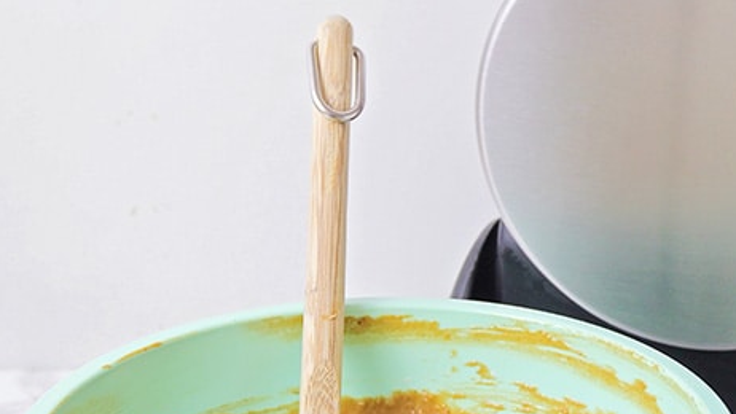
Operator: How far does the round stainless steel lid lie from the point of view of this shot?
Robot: 84.0 cm.
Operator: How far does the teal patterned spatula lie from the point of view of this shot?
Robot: 85.0 cm.
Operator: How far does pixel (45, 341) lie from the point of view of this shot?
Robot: 107.5 cm.
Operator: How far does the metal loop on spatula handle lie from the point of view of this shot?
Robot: 88.9 cm.
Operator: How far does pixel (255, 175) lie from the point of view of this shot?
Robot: 105.0 cm.
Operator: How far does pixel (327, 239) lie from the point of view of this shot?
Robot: 85.2 cm.
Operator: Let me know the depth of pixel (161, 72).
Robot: 102.9 cm.
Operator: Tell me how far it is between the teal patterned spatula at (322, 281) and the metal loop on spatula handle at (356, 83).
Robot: 9.7 cm.
